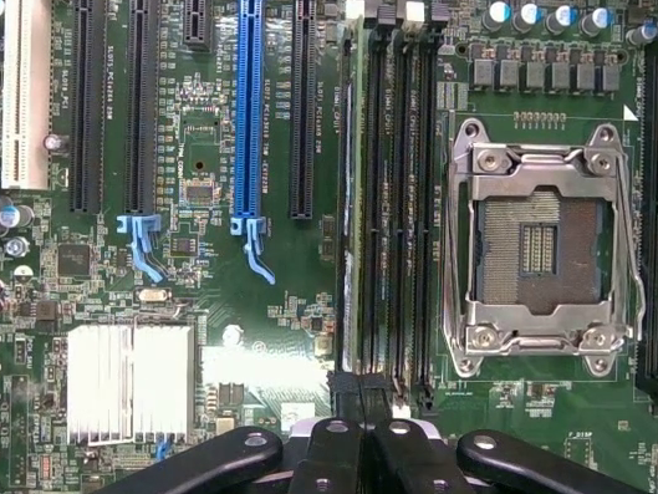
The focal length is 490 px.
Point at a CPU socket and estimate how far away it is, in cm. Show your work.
Position in the image: (540, 255)
Opposite edges: (543, 146), (543, 355)
Size in the image = 355 - 146 = 209 px
Physical size: about 8.4 cm
Depth = focal length * physical size / size in the image = 490 * 8.4 / 209 = 19.7 cm
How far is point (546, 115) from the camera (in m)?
0.200
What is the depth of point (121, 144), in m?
0.190
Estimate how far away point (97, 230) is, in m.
0.191
